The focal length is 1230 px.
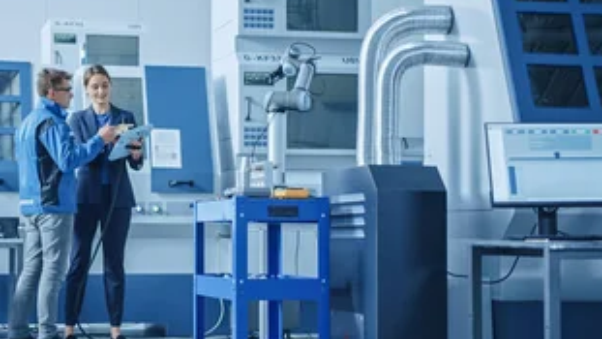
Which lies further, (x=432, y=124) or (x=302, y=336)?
(x=302, y=336)

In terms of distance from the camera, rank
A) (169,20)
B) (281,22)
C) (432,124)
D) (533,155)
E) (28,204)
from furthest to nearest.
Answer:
1. (169,20)
2. (281,22)
3. (28,204)
4. (432,124)
5. (533,155)

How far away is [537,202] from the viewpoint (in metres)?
4.33

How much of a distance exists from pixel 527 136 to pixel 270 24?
136 inches

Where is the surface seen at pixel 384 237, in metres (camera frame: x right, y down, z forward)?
(0.29, 0.24, 4.35)

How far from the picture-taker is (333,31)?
7.81 m

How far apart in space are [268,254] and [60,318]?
3139 millimetres

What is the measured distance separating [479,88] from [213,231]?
318cm

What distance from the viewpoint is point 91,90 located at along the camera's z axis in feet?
21.8

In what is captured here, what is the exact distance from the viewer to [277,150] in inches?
200

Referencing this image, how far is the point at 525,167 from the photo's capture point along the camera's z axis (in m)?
4.35

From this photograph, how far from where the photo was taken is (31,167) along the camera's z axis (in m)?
6.39

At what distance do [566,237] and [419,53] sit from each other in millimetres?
1164

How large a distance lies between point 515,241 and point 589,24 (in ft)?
4.49

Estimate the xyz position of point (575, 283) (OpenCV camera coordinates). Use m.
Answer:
(1.03, 0.43, 4.72)

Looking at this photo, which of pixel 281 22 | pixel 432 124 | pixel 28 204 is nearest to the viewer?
pixel 432 124

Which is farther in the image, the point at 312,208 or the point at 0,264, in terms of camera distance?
the point at 0,264

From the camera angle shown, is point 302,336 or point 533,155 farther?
point 302,336

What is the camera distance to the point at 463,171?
5051 mm

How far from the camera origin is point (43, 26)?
8636mm

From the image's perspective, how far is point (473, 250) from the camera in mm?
4424

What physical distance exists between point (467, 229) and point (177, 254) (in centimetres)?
314

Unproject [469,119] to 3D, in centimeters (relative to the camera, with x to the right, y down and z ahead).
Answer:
(68, -20, 506)
